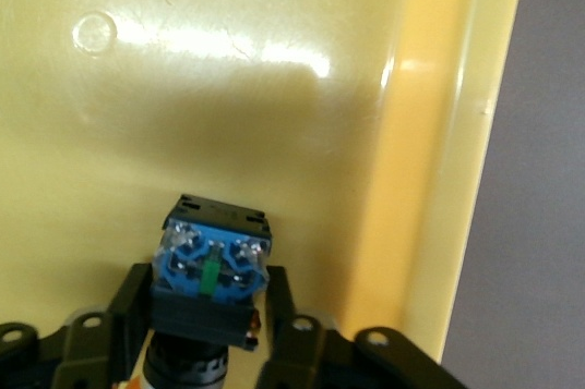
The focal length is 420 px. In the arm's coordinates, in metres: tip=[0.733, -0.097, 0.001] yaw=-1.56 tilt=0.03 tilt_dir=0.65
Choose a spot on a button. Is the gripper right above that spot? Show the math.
Button: pixel (212, 264)
Going straight down, the gripper lands at: (210, 290)
Offset right in the image ≈ 0.003 m
Offset up in the image ≈ 0.024 m
Image right, in the arm's axes = (cos(yaw), sin(yaw)) = (cos(-1.56), sin(-1.56)) = (0.011, -1.000)
Image up, in the arm's axes = (-sin(yaw), cos(yaw)) = (1.000, 0.011)
Move = offset right × image right + offset up × image up = 0.003 × (0.011, -1.000) + 0.024 × (1.000, 0.011) = (0.024, -0.003) m
Target = tip + move = (0.733, -0.097) + (0.024, -0.003) = (0.757, -0.100) m
Distance to move = √(0.024² + (-0.003)²) = 0.024 m
Lined up (within 0.02 m)? 0.024 ≥ 0.02, so no
